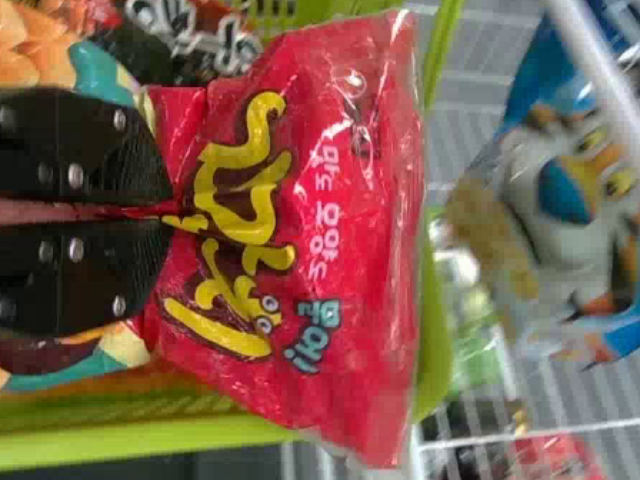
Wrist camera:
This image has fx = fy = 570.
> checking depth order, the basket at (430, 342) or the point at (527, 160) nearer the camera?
basket at (430, 342)
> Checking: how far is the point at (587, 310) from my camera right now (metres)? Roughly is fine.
0.37
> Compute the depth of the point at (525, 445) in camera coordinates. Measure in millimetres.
464
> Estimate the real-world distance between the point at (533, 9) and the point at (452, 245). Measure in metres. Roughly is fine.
1.73
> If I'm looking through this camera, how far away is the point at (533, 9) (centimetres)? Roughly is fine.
190
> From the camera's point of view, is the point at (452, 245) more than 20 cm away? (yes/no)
Yes.
